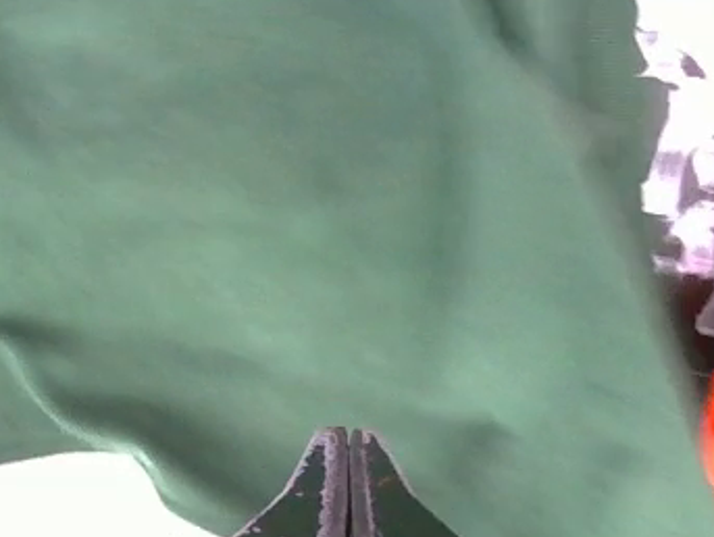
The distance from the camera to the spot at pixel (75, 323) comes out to 0.214 m.
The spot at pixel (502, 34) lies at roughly 0.206 m from the camera.
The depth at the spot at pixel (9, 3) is 0.202 m.
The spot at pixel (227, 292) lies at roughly 0.212 m from the camera.
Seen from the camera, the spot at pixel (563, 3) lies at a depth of 0.206 m.
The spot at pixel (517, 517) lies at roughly 0.205 m from the camera.
